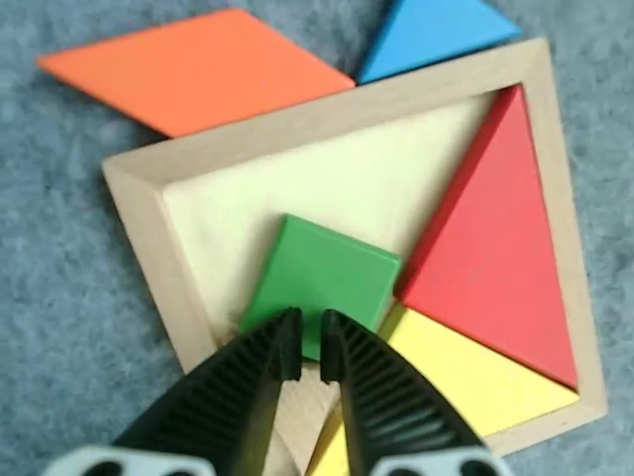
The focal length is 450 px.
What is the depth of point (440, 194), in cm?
13.1
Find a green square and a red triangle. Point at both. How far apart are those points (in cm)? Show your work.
Green square: at (323, 277), depth ≈ 12.1 cm
Red triangle: at (494, 258), depth ≈ 12.9 cm
Offset in the image plane ≈ 5.0 cm
Depth offset = 12.9 − 12.1 = 0.8 cm
Straight-line distance = √(offset in the image plane² + depth offset²) = √(5.0² + 0.8²) = 5.1 cm
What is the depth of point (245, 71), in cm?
10.9
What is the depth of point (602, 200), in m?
0.143
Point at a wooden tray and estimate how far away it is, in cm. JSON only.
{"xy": [139, 217], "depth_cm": 11.1}
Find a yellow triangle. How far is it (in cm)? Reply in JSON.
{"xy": [465, 381], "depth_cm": 13.5}
